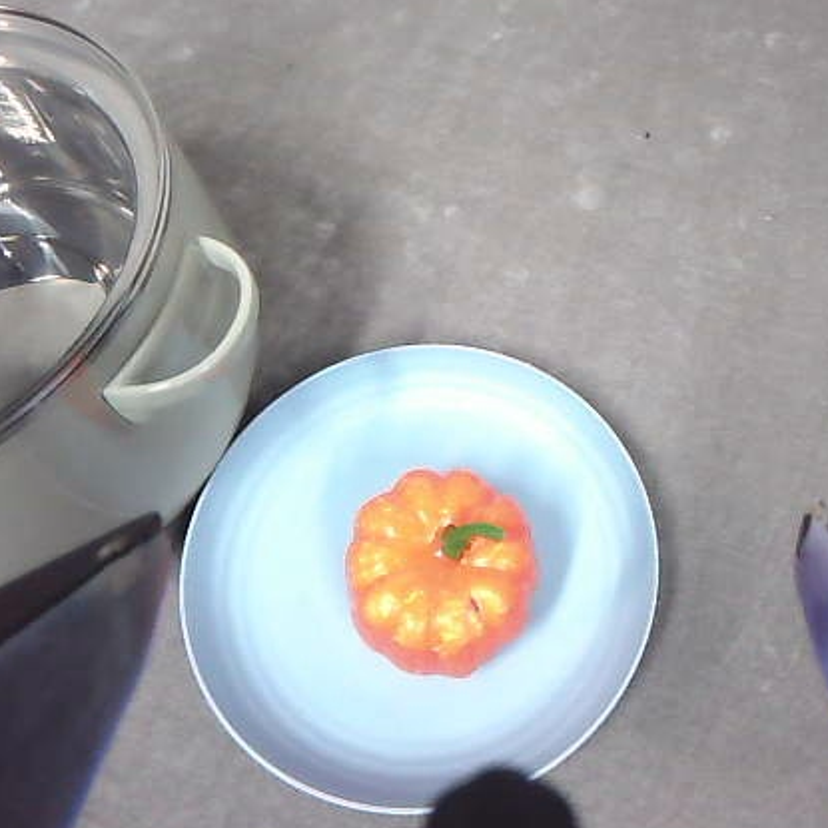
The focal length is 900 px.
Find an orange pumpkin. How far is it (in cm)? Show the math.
Pixel: (441, 565)
Edges: (437, 672), (446, 475)
Size in pixels = √((446 - 437)² + (672 - 475)²) = 197 px
Actual size ≈ 7.5 cm
Distance from the camera = focal length · actual size / size in pixels = 900 · 7.5 / 197 = 34.3 cm
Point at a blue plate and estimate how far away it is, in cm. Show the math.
Pixel: (366, 735)
Edges: (187, 648), (648, 503)
Size in pixels = √((648 - 187)² + (648 - 503)²) = 483 px
Actual size ≈ 20.0 cm
Distance from the camera = focal length · actual size / size in pixels = 900 · 20.0 / 483 = 37.3 cm
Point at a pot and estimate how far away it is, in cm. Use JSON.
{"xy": [46, 298], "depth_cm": 46.8}
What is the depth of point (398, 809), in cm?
33.6
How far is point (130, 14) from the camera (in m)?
0.589
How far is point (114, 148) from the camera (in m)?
0.384
